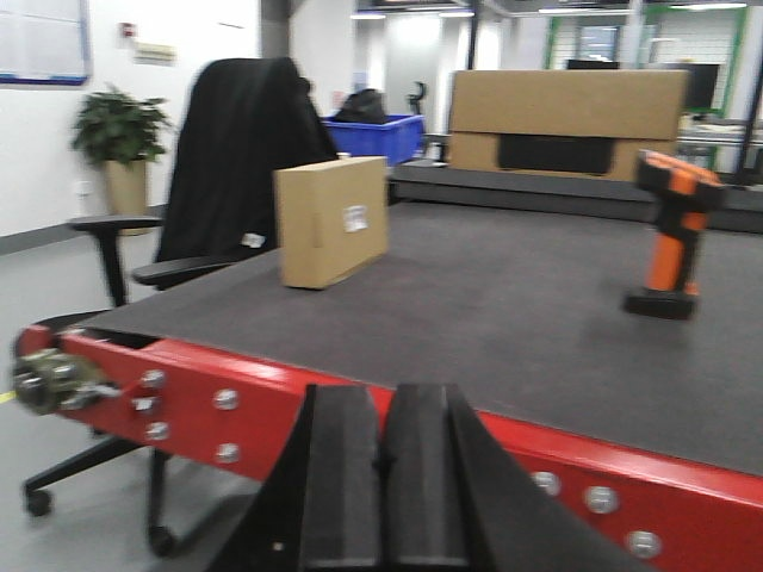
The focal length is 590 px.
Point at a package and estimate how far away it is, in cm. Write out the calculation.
Pixel: (332, 222)
Edges: (331, 161), (331, 284)
Apparent span = 284 − 161 = 123 px
Actual span ≈ 16.1 cm
Depth = focal length × actual span / apparent span = 590 × 16.1 / 123 = 77.2 cm
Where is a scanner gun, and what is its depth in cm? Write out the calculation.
Pixel: (670, 234)
Edges: (665, 318), (682, 161)
Apparent span = √((682 − 665)² + (318 − 161)²) = 158 px
Actual span ≈ 17.7 cm
Depth = focal length × actual span / apparent span = 590 × 17.7 / 158 = 66.1 cm
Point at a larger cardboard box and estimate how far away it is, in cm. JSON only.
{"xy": [566, 119], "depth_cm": 132.5}
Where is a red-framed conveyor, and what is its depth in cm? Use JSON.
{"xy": [372, 340], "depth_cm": 60.5}
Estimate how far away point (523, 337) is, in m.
0.62
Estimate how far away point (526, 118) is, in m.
1.36
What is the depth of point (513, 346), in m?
0.60
